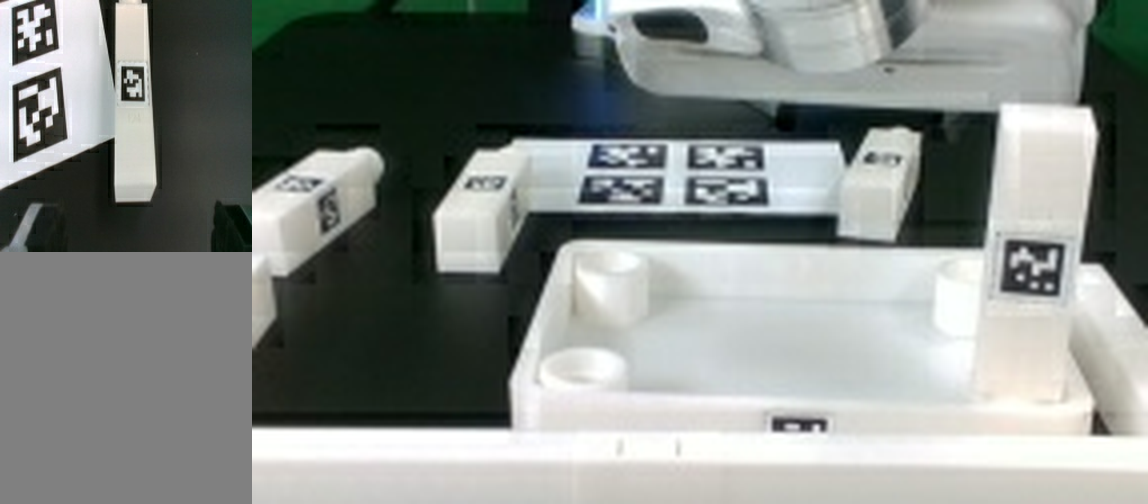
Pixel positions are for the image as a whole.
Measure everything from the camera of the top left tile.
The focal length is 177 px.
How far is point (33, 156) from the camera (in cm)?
16.2
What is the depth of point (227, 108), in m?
0.180
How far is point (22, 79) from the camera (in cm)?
18.3
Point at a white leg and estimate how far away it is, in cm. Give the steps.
Position in the image: (133, 107)
Edges: (117, 101), (151, 101)
Size in the image = 151 - 117 = 34 px
Real size: about 2.8 cm
Distance = focal length * real size / size in the image = 177 * 2.8 / 34 = 14.6 cm
